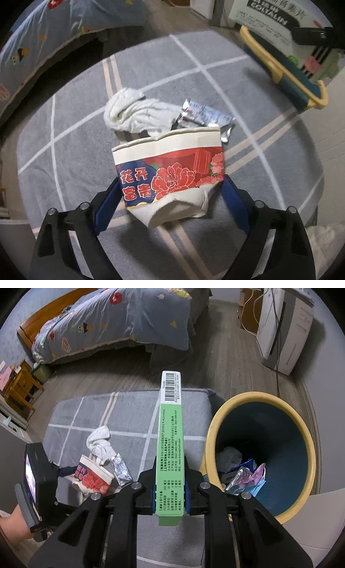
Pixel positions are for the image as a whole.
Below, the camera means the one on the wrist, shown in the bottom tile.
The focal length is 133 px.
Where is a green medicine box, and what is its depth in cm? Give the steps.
Pixel: (171, 438)
Opposite edges: (157, 448), (183, 449)
Apparent size = √((183 − 157)² + (449 − 448)²) = 26 px
Real size ≈ 1.8 cm
Distance from the camera = focal length × real size / apparent size = 133 × 1.8 / 26 = 9.2 cm
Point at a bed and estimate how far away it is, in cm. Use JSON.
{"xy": [103, 330], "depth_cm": 50.3}
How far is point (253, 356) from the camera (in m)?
0.675
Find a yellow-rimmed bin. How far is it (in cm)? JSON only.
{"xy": [216, 426], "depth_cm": 20.7}
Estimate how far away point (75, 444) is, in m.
0.274
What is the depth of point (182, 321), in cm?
38.7
